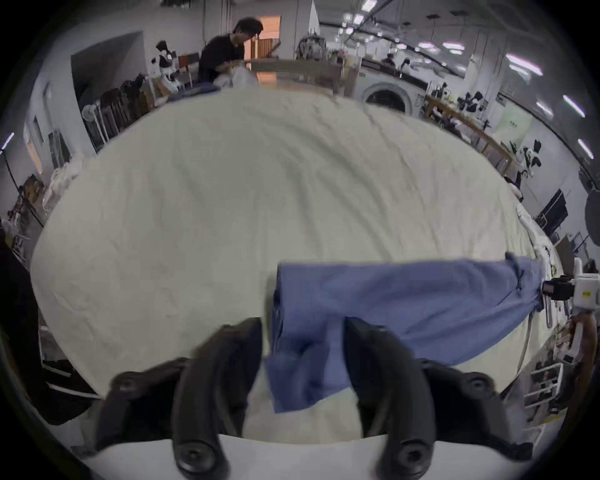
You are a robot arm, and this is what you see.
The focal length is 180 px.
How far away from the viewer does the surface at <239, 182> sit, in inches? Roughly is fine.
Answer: 10 inches
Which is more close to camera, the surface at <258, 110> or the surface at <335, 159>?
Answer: the surface at <335, 159>
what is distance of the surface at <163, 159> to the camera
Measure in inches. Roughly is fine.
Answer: 11 inches
